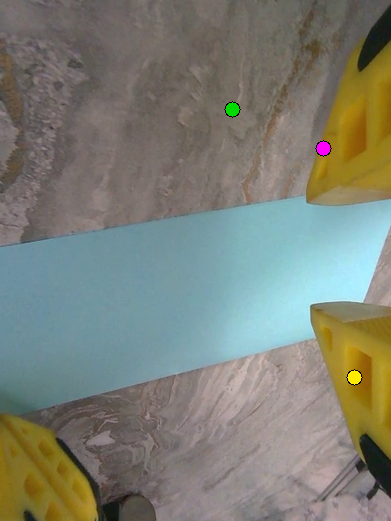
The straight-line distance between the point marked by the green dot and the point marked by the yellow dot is 0.078 m.
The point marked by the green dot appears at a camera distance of 0.096 m.
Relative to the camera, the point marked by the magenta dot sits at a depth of 0.078 m.
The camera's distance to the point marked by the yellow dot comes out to 0.071 m.
